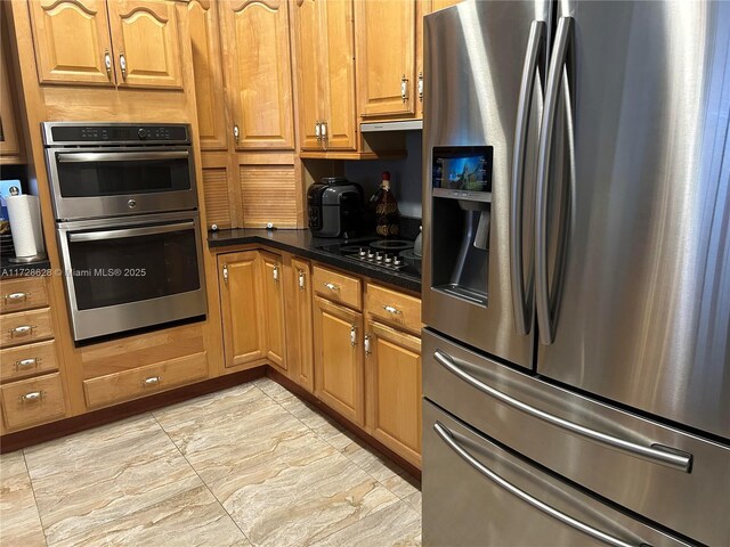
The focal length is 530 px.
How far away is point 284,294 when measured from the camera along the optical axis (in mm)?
2875

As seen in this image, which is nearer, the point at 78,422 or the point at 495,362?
the point at 495,362

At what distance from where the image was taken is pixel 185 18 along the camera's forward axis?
8.72 feet

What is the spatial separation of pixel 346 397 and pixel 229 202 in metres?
1.43

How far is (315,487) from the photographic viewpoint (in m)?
2.26

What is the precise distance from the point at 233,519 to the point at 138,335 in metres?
1.15

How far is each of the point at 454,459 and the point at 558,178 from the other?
922 mm

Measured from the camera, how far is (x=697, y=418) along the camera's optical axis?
102 cm

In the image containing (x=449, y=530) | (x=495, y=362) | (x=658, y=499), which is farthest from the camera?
(x=449, y=530)

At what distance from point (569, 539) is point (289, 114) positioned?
2.52 metres

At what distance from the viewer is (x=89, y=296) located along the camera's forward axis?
8.46ft

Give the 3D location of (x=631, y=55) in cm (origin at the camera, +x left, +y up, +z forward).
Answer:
(-50, 41, 101)

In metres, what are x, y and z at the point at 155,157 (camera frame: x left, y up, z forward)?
(1.03, 0.57, 2.64)

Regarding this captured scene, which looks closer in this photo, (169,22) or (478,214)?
(478,214)

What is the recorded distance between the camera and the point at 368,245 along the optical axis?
262cm

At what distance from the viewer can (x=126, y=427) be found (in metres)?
2.78

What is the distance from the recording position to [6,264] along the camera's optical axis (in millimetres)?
2412

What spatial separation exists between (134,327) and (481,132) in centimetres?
212

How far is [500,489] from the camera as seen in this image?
146cm

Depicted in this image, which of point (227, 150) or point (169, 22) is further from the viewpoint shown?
point (227, 150)

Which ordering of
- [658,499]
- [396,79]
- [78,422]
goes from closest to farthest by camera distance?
[658,499]
[396,79]
[78,422]

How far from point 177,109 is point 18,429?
173cm

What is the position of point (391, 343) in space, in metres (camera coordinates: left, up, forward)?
(-0.11, -0.28, 2.16)
